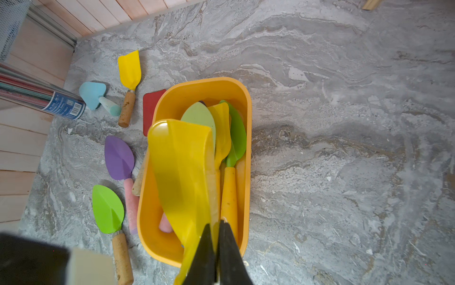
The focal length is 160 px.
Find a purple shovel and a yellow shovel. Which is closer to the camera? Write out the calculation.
Purple shovel: pixel (119, 157), depth ≈ 35.6 cm
Yellow shovel: pixel (128, 61), depth ≈ 40.6 cm
Depths: 35.6 < 40.6
Answer: purple shovel
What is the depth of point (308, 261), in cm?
21.2
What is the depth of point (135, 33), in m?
0.46
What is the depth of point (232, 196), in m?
0.23
